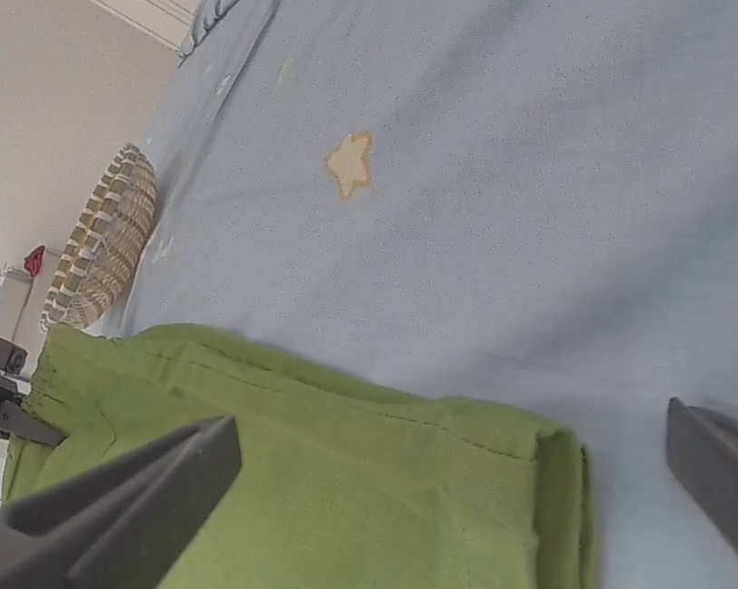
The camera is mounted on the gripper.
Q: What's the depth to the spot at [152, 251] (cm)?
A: 52.4 cm
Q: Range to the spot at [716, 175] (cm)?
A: 9.3 cm
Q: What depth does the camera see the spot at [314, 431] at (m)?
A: 0.172 m
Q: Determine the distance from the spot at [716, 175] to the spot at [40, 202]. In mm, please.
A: 3752 mm
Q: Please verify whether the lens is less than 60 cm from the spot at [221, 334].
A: yes
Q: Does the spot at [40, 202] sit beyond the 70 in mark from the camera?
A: yes
